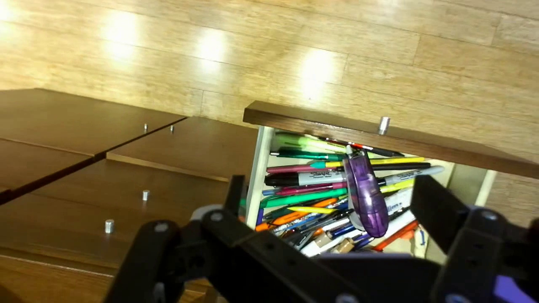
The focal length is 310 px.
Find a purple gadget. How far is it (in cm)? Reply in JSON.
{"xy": [369, 200], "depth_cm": 40.7}
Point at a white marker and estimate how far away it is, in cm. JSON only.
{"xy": [399, 201], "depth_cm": 45.5}
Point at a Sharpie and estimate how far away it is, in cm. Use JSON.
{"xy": [309, 179], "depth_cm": 45.9}
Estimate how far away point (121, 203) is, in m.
0.54
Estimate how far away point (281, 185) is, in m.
0.47
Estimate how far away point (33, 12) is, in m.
1.32
